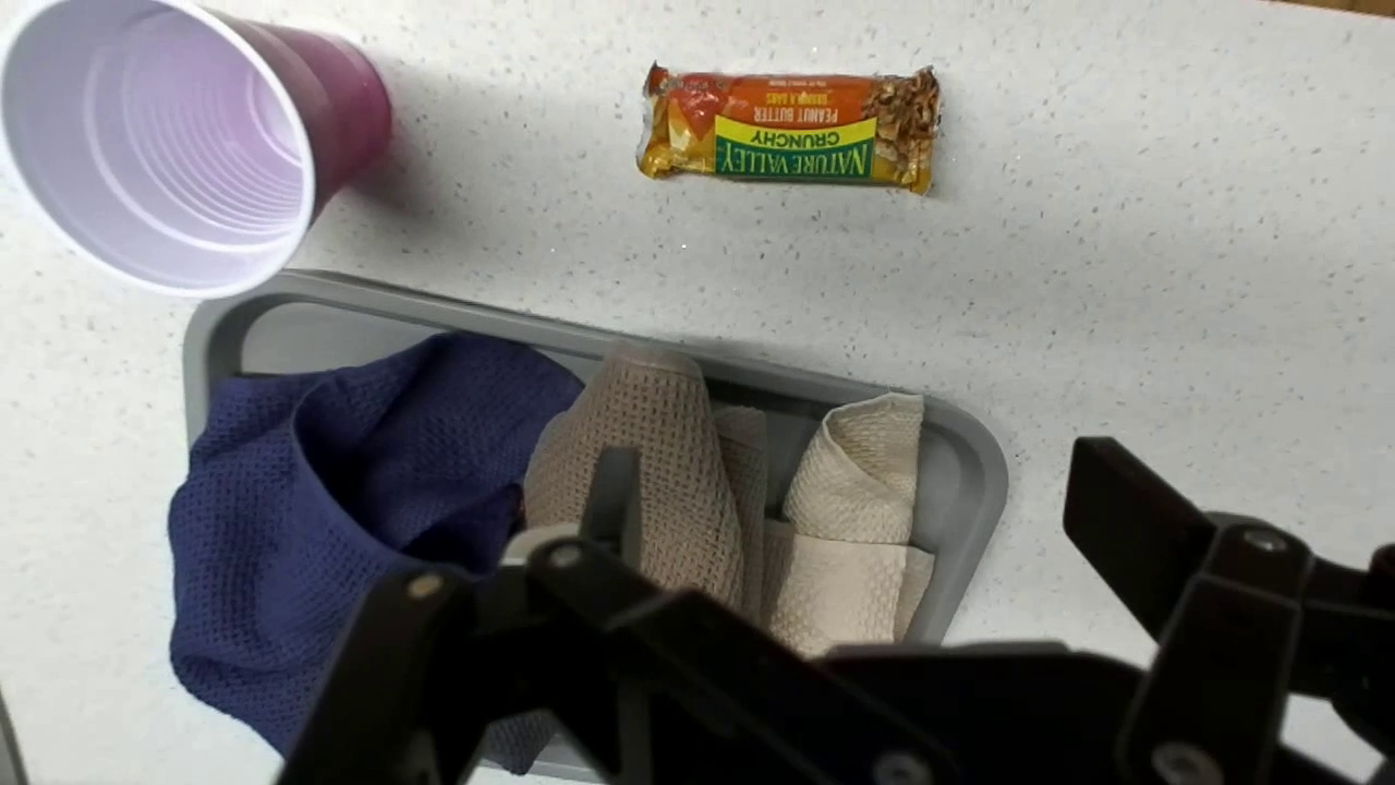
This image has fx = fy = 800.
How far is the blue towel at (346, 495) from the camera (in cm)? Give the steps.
Real size ≈ 20.0 cm
Opposite edges: (239, 718), (421, 343)
Apparent size = √((421 - 239)² + (718 - 343)²) = 417 px
Depth = focal length · real size / apparent size = 800 · 20.0 / 417 = 38.4 cm
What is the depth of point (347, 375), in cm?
36.1
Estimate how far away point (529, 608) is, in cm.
10.9
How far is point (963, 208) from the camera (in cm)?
36.7
